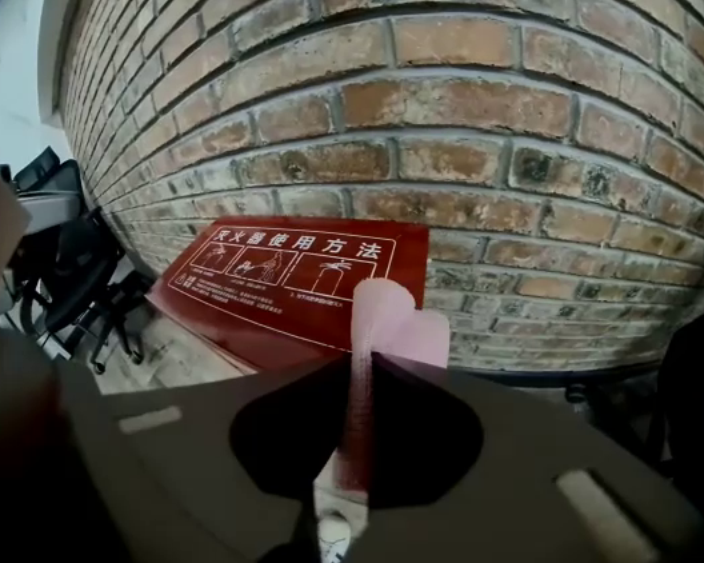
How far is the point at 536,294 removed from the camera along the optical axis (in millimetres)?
253

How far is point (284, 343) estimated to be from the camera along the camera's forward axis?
15.4cm

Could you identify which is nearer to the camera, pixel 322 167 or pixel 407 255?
pixel 407 255

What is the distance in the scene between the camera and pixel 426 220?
23.3cm

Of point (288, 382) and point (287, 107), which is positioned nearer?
point (288, 382)

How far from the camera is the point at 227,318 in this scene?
0.588ft

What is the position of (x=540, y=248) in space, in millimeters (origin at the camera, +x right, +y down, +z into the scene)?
(247, -37, 200)

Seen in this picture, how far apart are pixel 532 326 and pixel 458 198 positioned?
31.4 centimetres

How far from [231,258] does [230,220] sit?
11.3 cm

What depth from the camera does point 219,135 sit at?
22.7 cm

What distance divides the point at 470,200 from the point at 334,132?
0.570 feet

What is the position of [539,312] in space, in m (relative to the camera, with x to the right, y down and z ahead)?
(0.332, 0.065, 0.278)

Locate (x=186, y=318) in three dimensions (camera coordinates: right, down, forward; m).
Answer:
(-0.182, 0.044, 0.189)

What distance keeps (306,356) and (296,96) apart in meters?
0.263

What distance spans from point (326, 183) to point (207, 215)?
1.013ft

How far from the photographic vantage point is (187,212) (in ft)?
1.287

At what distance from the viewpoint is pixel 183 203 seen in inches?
14.68

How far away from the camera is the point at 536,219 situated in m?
0.177

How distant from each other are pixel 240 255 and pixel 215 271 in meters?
0.038

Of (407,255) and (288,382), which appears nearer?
(288,382)

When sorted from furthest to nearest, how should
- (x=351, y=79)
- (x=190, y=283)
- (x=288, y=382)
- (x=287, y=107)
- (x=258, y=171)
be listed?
(x=258, y=171)
(x=190, y=283)
(x=287, y=107)
(x=351, y=79)
(x=288, y=382)

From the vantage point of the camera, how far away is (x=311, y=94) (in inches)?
6.39

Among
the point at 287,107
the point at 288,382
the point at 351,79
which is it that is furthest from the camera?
the point at 287,107
